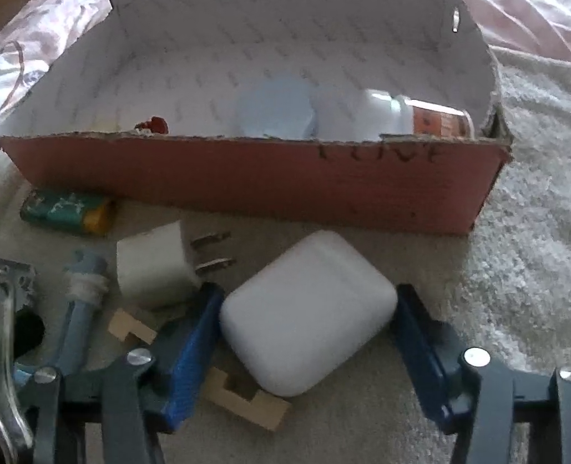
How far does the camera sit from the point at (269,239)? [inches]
5.6
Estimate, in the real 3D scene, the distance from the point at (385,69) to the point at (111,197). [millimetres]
185
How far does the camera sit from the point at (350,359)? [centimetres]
11.2
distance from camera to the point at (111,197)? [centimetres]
16.2
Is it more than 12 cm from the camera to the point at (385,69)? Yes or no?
yes
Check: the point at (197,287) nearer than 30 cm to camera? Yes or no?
yes
